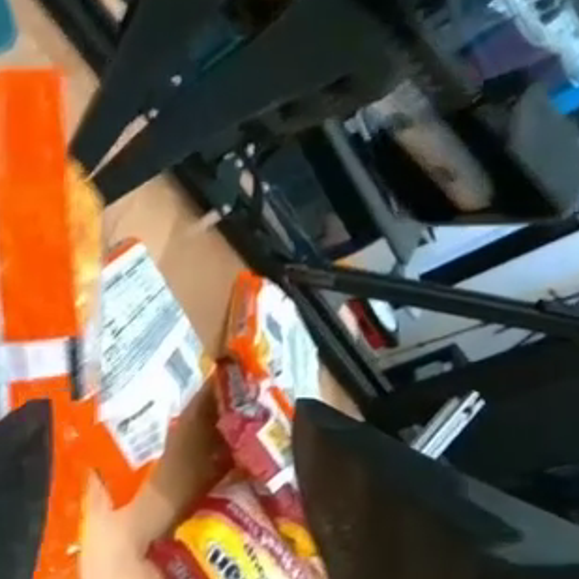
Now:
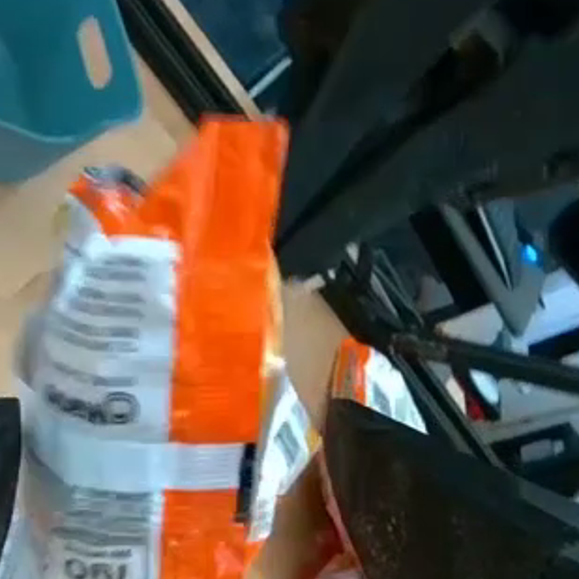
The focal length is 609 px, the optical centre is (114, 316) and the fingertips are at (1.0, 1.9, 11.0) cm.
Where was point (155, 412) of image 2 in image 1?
out of view
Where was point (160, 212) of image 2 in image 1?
out of view
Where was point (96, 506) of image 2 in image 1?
out of view
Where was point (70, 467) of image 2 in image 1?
out of view
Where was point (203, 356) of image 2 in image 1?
[22, 270]
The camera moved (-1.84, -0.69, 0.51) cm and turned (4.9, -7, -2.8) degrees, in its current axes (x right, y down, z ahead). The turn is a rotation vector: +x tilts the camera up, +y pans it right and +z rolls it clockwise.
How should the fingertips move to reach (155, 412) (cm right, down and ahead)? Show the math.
Same point in image 1: out of view, so can't triangulate
Depth: about 9.7 cm
Right of the camera = (x - centre x) * depth / focal length = (155 - 114) * 9.7 / 609 = 0.7 cm
Down from the camera = (y - centre y) * depth / focal length = (412 - 316) * 9.7 / 609 = 1.5 cm
Offset = (right, down, depth) - fingertips = (0.7, 1.5, 9.7) - (1.0, 1.9, 11.0) = (-0.3, -0.4, -1.3) cm
Between the fingers? yes
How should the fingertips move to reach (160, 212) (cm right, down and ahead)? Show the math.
Same point in image 1: out of view, so can't triangulate
Depth: about 9.3 cm
Right of the camera = (x - centre x) * depth / focal length = (160 - 114) * 9.3 / 609 = 0.7 cm
Down from the camera = (y - centre y) * depth / focal length = (212 - 316) * 9.3 / 609 = -1.6 cm
Offset = (right, down, depth) - fingertips = (0.7, -1.6, 9.3) - (1.0, 1.9, 11.0) = (-0.3, -3.5, -1.7) cm
Between the fingers? no
